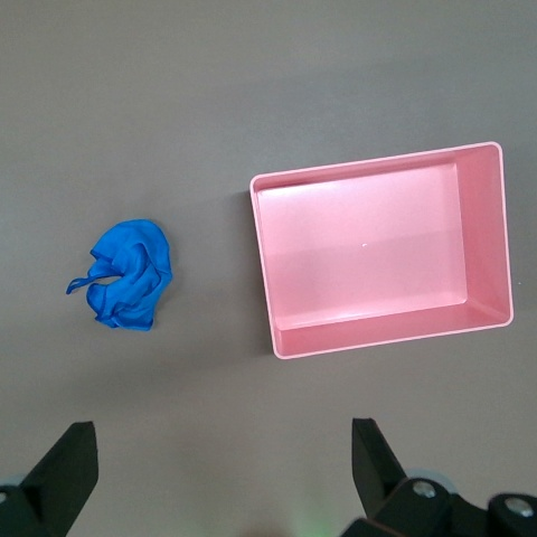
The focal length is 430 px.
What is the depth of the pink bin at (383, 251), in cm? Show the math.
Physical span ≈ 33.7 cm
Edge pixels: (264, 268), (506, 233)
Apparent span = √((506 - 264)² + (268 - 233)²) = 245 px
Distance from the camera = focal length × physical span / apparent span = 430 × 33.7 / 245 = 59.1 cm
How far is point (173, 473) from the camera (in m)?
0.70
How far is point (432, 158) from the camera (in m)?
0.60
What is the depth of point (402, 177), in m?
0.64
